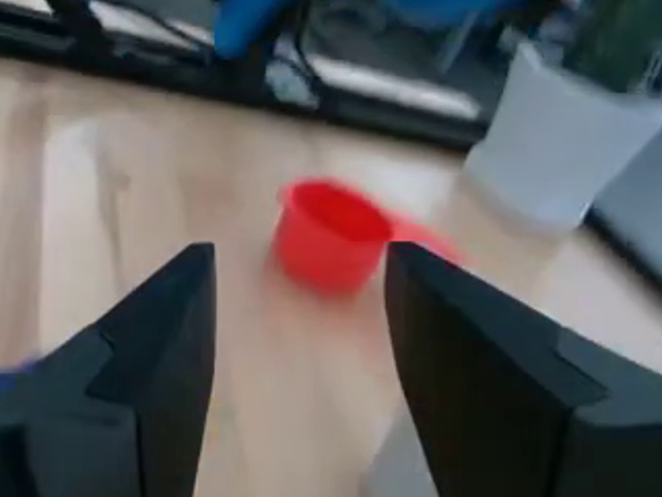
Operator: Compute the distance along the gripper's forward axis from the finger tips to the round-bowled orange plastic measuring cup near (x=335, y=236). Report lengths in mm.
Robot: 301 millimeters along the approach axis.
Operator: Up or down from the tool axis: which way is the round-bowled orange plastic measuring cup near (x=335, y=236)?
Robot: It's down.
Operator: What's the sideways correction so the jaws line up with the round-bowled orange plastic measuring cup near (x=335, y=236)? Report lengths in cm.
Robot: Estimate: 5.5 centimeters right.
